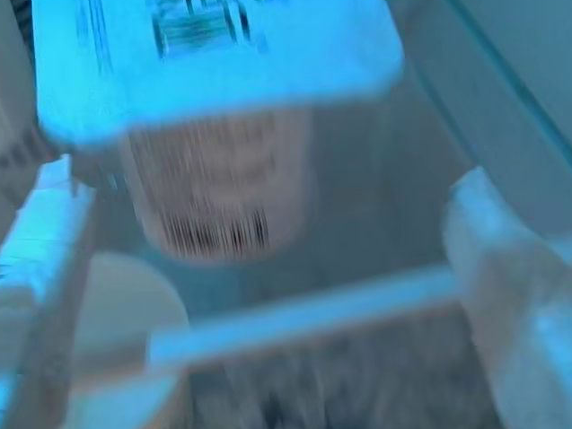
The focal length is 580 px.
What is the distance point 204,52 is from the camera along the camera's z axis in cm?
9.9

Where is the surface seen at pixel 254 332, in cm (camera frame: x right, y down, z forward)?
(-0.8, 2.8, 13.8)

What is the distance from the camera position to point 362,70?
0.321 feet

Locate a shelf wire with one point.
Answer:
(361,300)

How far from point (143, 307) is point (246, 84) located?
128 mm

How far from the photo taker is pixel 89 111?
0.092m

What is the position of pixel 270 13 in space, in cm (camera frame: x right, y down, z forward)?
(-0.3, -3.5, 10.4)

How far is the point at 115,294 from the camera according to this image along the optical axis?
205mm

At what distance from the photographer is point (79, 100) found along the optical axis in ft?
0.307

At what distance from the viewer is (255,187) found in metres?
0.125

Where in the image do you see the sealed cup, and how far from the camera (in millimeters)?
(219,175), 118 millimeters

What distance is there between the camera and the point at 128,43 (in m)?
0.100

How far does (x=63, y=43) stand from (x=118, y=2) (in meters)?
0.013

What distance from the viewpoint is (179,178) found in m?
0.119
